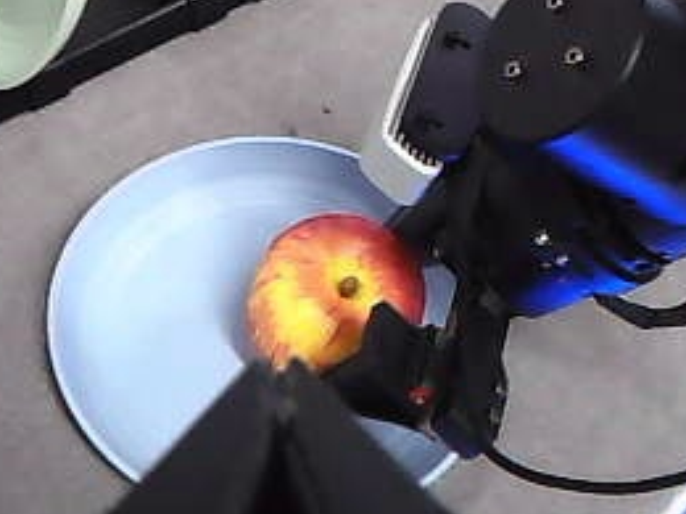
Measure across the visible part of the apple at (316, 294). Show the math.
True size ≈ 7.7 cm
Endpoints: (249, 332), (406, 244)
Size in pixels = √((406 − 249)² + (332 − 244)²) = 180 px
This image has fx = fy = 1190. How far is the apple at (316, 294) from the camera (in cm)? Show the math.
Depth = focal length × true size / size in pixels = 1190 × 7.7 / 180 = 50.9 cm
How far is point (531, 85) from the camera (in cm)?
35.5
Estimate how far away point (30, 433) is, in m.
0.507
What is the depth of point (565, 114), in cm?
34.2
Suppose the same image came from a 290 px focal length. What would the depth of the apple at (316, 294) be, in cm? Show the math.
Depth = focal length × true size / size in pixels = 290 × 7.7 / 180 = 12.4 cm
